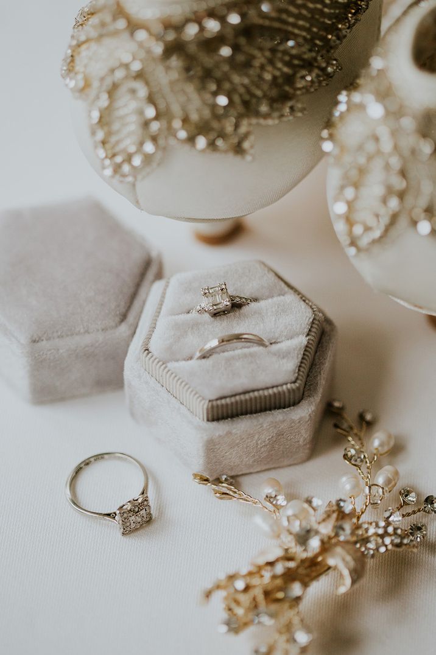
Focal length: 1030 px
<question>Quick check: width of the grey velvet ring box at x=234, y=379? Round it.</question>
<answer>Approximately 0.05 m.</answer>
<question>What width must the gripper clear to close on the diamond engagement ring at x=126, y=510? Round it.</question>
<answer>Approximately 0.02 m.</answer>
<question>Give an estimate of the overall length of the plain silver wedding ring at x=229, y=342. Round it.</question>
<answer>Approximately 0.02 m.</answer>
